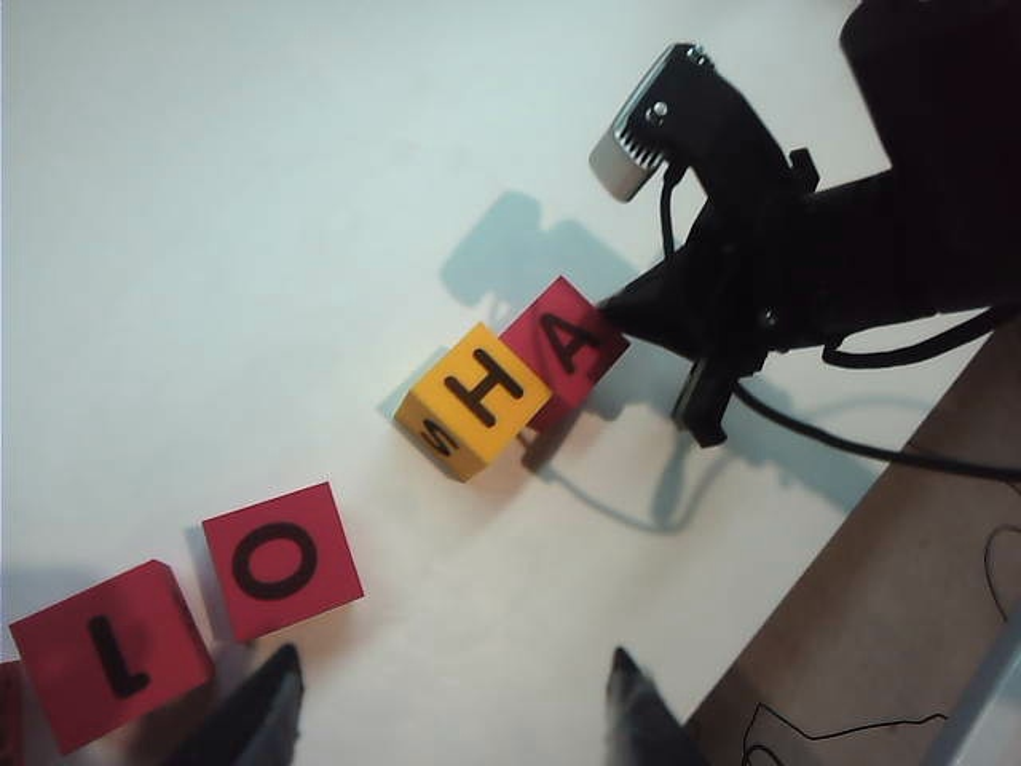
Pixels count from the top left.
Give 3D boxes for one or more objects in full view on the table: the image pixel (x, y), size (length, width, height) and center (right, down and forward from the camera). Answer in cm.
yellow letter block: [479, 396]; [4.9, 4.8, 6.0]; [-2.1, 1.3, 35.3] cm

